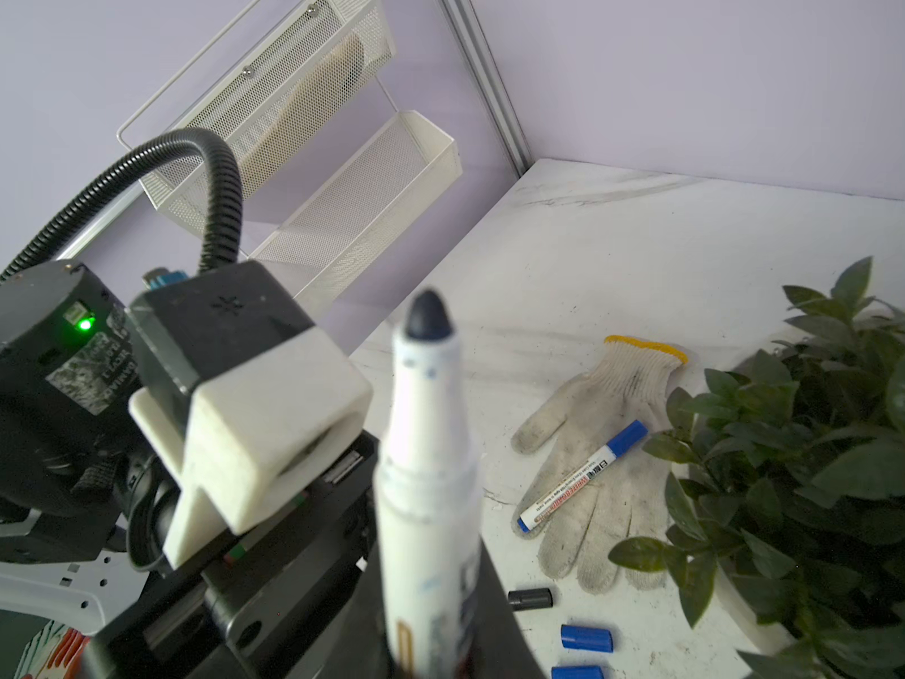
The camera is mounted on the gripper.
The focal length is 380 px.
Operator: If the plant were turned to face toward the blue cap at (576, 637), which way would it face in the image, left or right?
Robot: Left
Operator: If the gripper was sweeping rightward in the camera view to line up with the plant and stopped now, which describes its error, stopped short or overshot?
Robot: Stopped short
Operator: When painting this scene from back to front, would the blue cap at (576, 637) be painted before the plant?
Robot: Yes
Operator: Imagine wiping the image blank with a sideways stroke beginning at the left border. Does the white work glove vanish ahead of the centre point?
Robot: No
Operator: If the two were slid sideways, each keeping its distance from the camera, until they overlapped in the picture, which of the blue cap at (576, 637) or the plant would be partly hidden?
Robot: The blue cap
